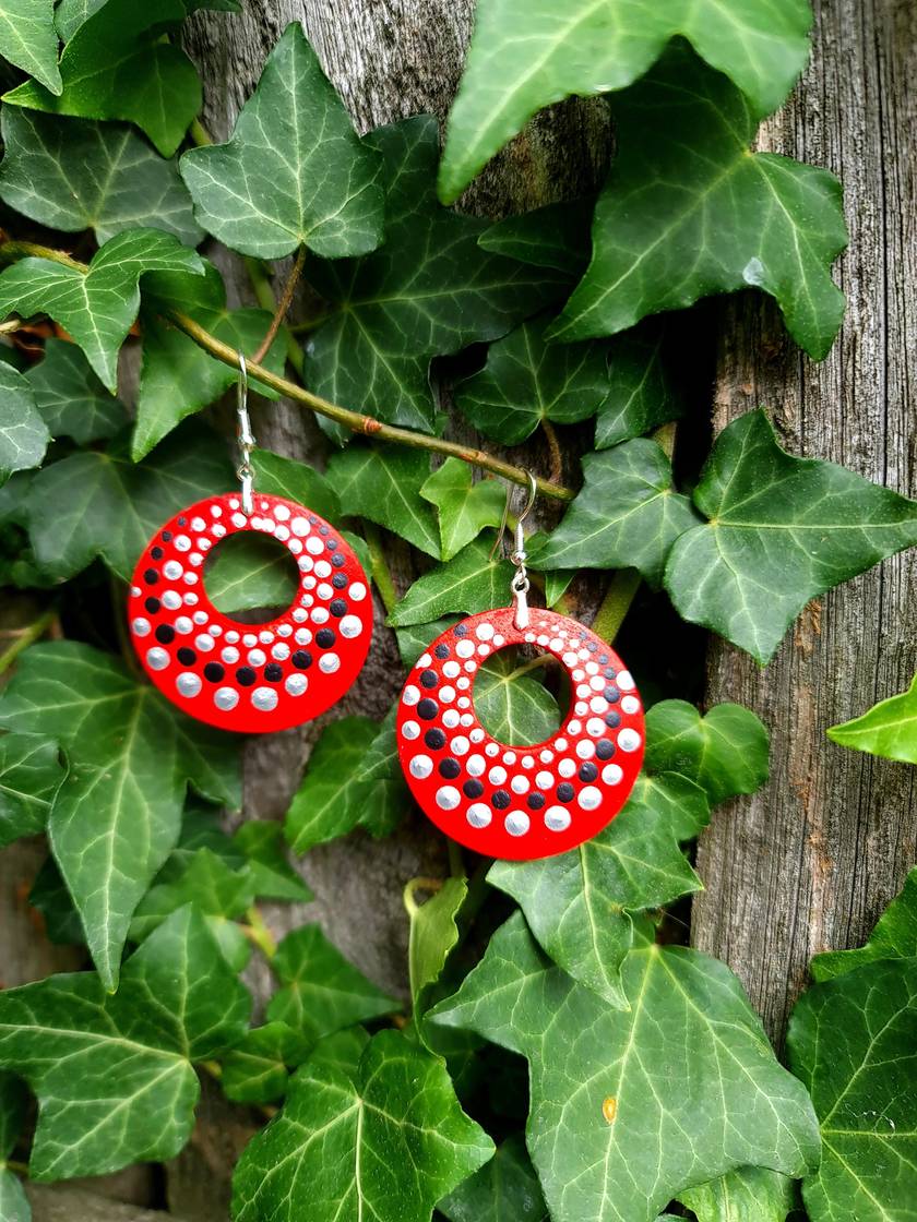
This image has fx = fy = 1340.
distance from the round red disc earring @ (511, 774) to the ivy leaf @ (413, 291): 0.085m
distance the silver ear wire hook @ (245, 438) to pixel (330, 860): 0.090m
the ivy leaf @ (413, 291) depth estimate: 0.231m
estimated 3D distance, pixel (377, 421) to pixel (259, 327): 0.028m
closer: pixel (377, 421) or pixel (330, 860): pixel (377, 421)
